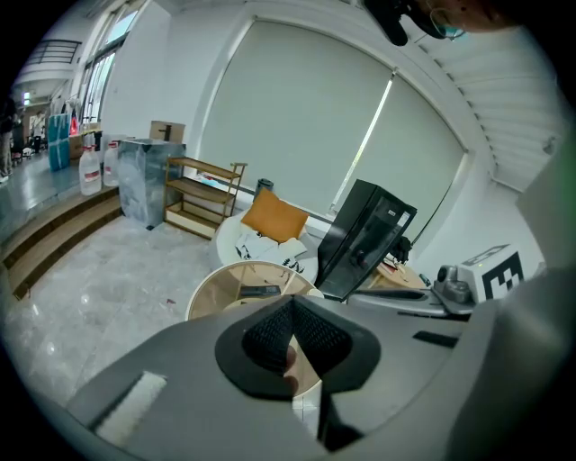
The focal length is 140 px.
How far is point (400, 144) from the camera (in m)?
1.175
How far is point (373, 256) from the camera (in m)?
0.923
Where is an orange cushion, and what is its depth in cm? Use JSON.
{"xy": [276, 220], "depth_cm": 122.7}
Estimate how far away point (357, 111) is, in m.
1.064
